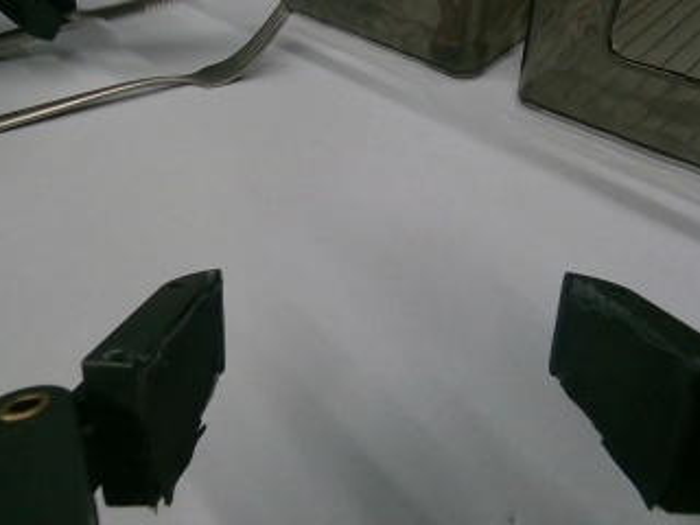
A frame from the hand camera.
Question: In three-dimensional space, how far apart are the point at (243, 143) and the point at (29, 99)?
A) 1.207 metres
B) 0.299 metres
C) 0.149 metres
D) 0.601 metres
Answer: C

Question: Need the closer of the point at (346, 305) and the point at (357, 51) to the camera.
A) the point at (357, 51)
B) the point at (346, 305)
Answer: B

Question: The point at (628, 366) is less than 0.05 metres from camera, true?
A) Yes
B) No
Answer: B

Question: I want to know how far the point at (38, 276) is from the camera.
A) 0.081 metres
B) 0.177 metres
Answer: B

